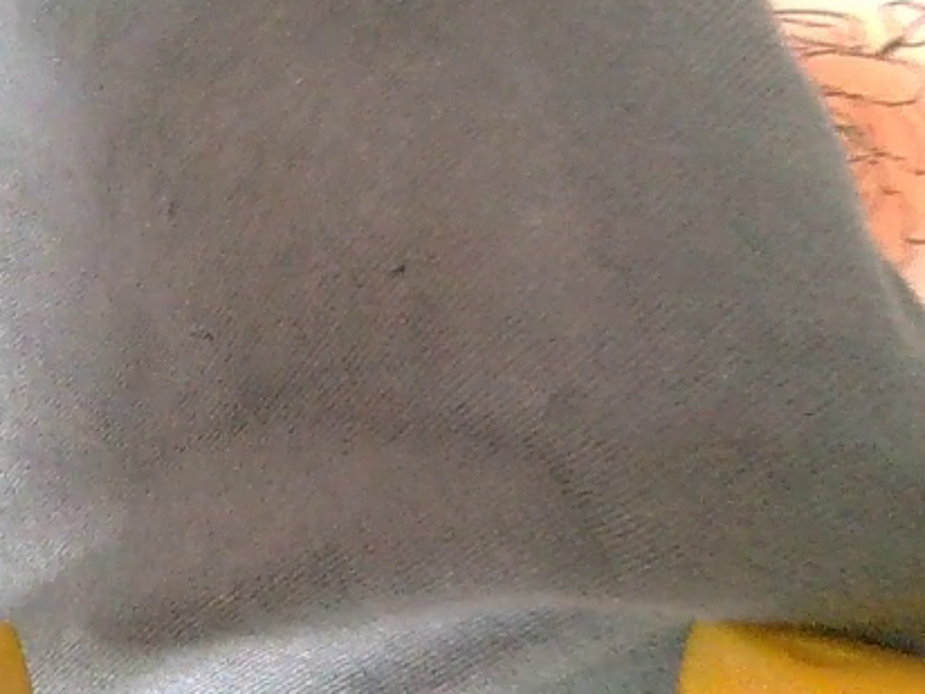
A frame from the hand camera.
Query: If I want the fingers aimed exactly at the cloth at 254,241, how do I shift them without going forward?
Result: 0.012 m to the left, 0.037 m up
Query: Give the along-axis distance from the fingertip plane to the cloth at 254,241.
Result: 0.028 m
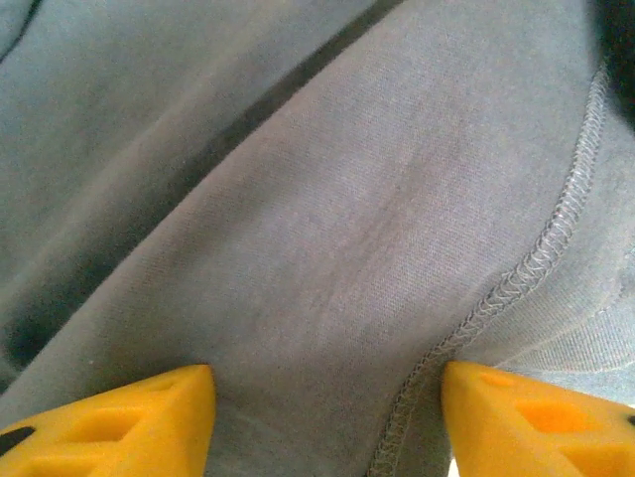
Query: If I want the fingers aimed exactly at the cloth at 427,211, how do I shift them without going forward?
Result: 0.022 m to the right, 0.039 m up
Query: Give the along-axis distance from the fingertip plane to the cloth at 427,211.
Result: 0.012 m
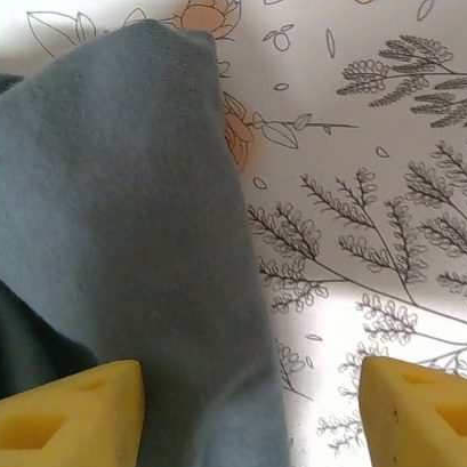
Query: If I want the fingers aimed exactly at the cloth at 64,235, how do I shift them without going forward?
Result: 0.042 m to the left, 0.024 m up
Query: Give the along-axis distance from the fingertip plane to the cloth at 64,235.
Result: 0.018 m
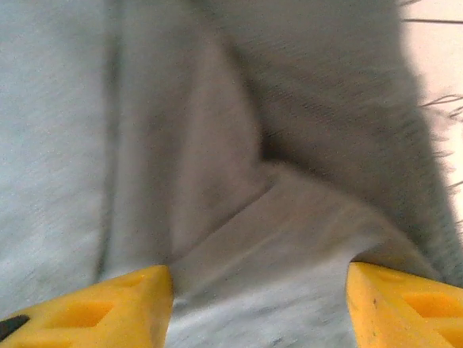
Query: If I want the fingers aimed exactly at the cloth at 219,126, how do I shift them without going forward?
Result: 0.012 m to the left, 0.042 m up
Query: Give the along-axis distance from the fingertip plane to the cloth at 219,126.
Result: 0.016 m
